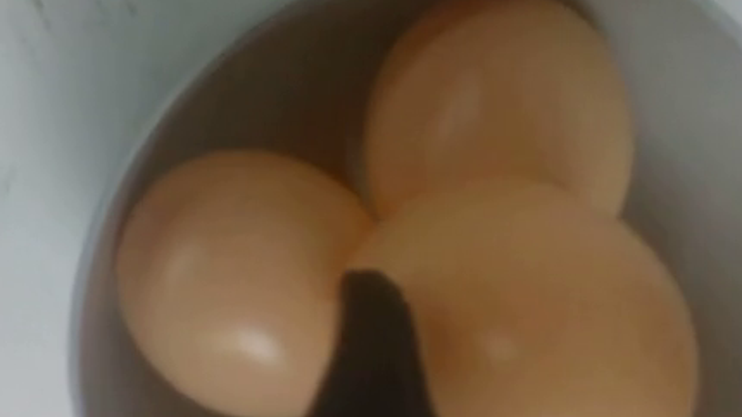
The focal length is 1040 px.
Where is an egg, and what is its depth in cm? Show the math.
Location: (232, 252)
Endpoints: (194, 399), (270, 154)
Apparent size = √((270 - 194)² + (399 - 154)²) = 257 px
Physical size ≈ 4.3 cm
Depth = focal length × physical size / apparent size = 1040 × 4.3 / 257 = 17.4 cm
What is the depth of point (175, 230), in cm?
17.0
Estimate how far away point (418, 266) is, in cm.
14.4
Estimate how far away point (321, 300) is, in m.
0.17
